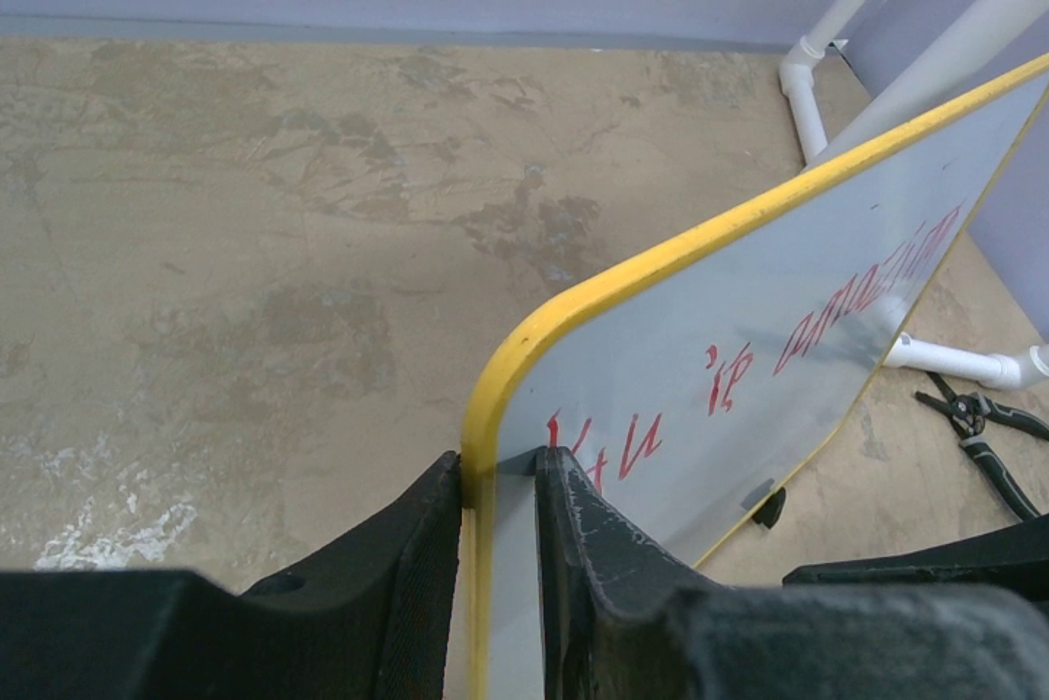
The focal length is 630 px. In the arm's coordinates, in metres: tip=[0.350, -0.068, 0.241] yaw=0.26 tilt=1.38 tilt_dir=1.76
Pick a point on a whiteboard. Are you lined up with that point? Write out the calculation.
Whiteboard: pixel (688, 368)
Where the gripper would land if lowered straight down: (508, 458)
Offset right in the picture ≈ 0.055 m
Offset up in the picture ≈ 0.036 m
Picture right, in the arm's axes = (cos(yaw), sin(yaw)) = (cos(0.26), sin(0.26)) = (0.966, 0.257)
Picture up, in the arm's axes = (-sin(yaw), cos(yaw)) = (-0.257, 0.966)
Move = offset right × picture right + offset up × picture up = 0.055 × (0.966, 0.257) + 0.036 × (-0.257, 0.966) = (0.044, 0.049) m
New position = tip + move = (0.350, -0.068) + (0.044, 0.049) = (0.394, -0.019) m
Length of the move = √(0.044² + 0.049²) = 0.066 m
Lined up (within 0.02 m)? 0.066 ≥ 0.02, so no
